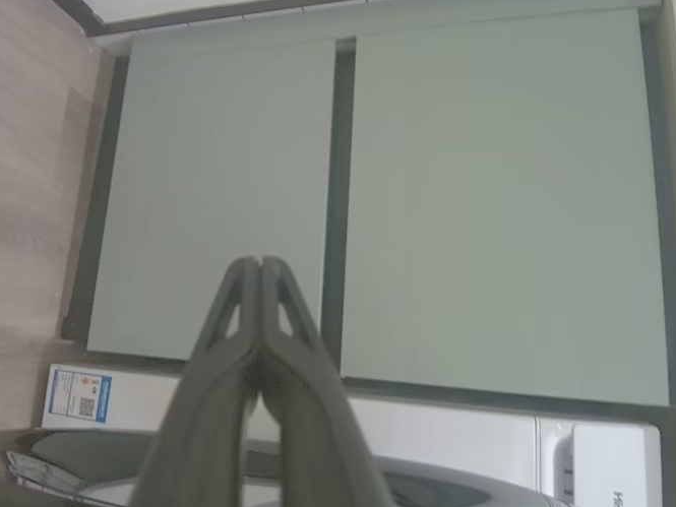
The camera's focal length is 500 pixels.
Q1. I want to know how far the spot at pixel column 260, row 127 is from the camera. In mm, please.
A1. about 786 millimeters

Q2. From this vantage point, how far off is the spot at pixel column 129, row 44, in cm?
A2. about 89.4 centimeters

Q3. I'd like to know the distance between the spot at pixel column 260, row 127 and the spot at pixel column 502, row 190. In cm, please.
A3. about 37.2 centimeters

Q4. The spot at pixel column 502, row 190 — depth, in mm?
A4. about 693 millimeters

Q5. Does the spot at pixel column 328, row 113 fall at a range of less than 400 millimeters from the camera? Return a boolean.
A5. false

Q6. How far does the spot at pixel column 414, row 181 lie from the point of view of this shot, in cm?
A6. about 72.0 centimeters

